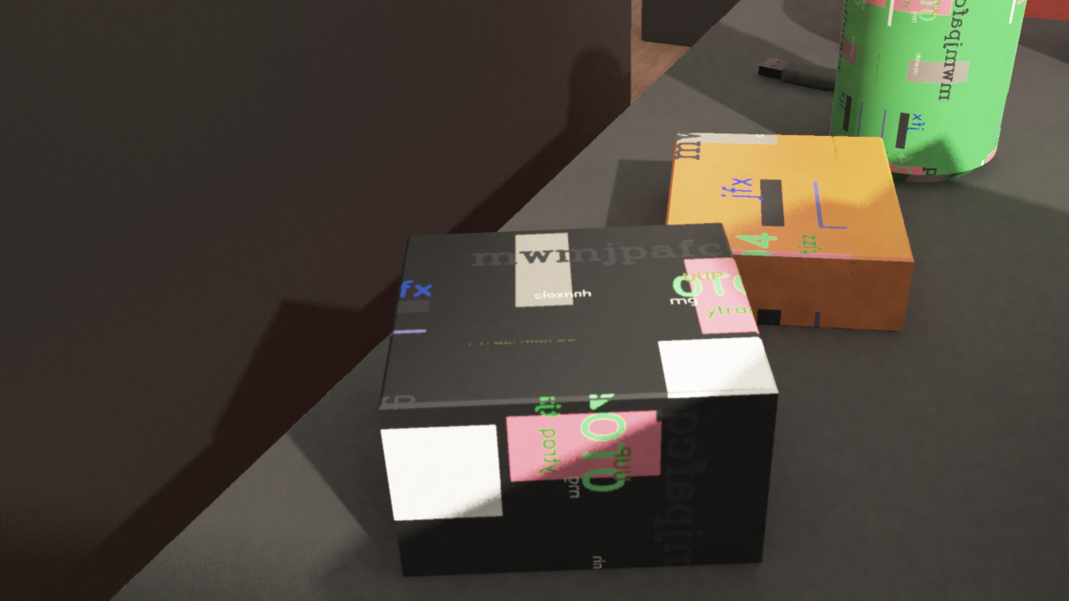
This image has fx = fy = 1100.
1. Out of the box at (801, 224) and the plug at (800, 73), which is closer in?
The box.
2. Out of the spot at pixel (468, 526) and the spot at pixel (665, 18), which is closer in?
The spot at pixel (468, 526).
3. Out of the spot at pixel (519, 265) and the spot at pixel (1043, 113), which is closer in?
The spot at pixel (519, 265).
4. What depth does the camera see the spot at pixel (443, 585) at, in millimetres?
255mm.
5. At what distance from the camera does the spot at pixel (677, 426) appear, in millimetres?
233mm.
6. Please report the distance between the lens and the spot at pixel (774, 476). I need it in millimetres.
281mm.
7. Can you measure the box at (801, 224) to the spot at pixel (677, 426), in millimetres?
128mm.
